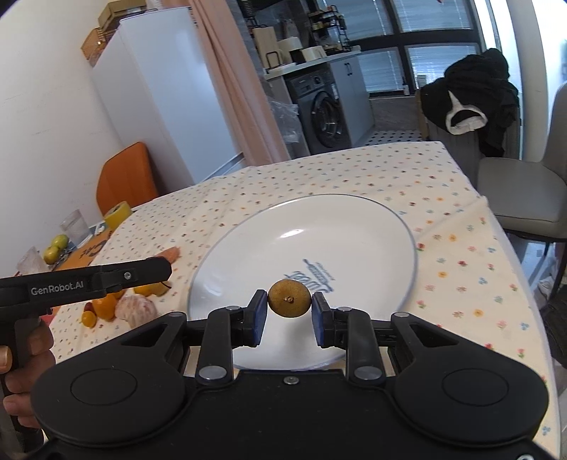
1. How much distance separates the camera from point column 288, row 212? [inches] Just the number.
11.9
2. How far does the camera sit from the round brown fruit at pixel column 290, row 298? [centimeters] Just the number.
13.5
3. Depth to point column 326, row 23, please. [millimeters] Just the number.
2011
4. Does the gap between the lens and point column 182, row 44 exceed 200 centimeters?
no
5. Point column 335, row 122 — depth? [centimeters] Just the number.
189.7
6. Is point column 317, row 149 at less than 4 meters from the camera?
yes
